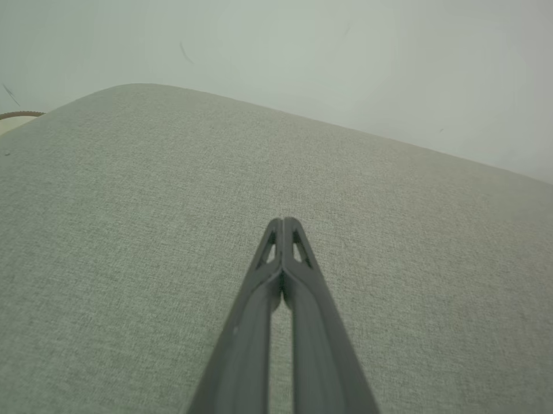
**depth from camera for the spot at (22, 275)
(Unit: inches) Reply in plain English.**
From the lens, the spot at (22, 275) is about 6.2 inches away.

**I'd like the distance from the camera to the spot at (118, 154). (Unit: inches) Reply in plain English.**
The spot at (118, 154) has a depth from the camera of 10.1 inches.

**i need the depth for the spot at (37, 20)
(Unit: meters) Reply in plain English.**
Relative to the camera, the spot at (37, 20) sits at a depth of 0.555 meters.

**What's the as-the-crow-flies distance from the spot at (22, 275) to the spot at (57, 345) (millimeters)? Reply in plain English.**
The estimated distance from the spot at (57, 345) to the spot at (22, 275) is 53 millimeters.

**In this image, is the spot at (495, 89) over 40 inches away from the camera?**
No.

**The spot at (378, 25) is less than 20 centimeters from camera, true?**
No.

